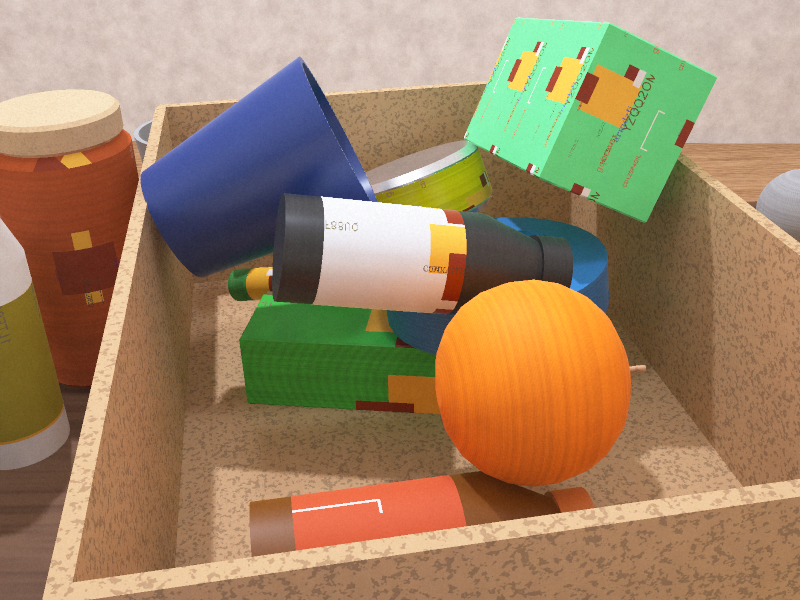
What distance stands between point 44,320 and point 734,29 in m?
2.742

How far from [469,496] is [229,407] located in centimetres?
17.9

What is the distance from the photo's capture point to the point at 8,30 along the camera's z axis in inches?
115.96

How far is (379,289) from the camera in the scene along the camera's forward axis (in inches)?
13.82

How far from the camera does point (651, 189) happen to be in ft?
1.341

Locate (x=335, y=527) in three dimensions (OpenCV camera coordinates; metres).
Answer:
(-0.022, 0.079, 0.308)

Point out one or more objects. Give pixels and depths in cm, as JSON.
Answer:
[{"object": "bottle", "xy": [402, 255], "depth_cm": 34.8}, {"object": "jar", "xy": [68, 212], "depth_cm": 42.4}]

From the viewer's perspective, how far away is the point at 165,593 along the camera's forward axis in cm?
20.0

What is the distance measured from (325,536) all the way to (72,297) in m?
0.213

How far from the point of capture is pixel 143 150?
55.8 cm

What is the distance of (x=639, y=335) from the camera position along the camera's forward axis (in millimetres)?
492

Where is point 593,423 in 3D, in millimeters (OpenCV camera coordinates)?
(66, 42, 302)

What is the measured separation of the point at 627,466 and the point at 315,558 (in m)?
0.238

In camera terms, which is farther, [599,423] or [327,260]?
[327,260]

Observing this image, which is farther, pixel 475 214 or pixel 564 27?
pixel 564 27

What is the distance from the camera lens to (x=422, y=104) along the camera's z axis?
0.544 metres

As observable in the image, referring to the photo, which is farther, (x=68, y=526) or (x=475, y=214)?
(x=475, y=214)

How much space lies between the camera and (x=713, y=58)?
2.806m
